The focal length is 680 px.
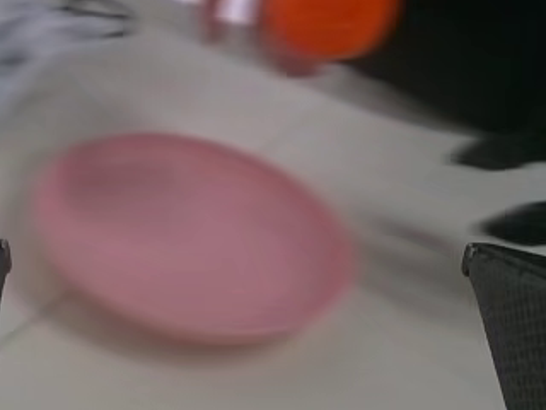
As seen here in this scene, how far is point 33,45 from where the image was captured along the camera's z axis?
0.45 m

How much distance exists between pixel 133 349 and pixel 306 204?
0.17m

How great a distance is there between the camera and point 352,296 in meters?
0.41

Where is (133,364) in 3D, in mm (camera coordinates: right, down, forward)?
(-66, 76, 316)

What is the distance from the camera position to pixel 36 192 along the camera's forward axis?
37.5cm

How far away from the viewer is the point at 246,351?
13.66 inches

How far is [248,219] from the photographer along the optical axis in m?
0.43

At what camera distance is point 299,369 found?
34.8 centimetres

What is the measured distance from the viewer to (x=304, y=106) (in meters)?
0.62

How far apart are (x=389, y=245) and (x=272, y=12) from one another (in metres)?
0.19

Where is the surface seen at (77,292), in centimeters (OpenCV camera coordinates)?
(-10.1, 4.6, 34.1)

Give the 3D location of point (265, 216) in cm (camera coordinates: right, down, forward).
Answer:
(-0.6, 0.7, 44.1)

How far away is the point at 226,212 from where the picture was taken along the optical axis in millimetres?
435

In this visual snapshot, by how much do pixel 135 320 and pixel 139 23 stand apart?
0.44m

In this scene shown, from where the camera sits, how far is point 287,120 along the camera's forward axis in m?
0.59
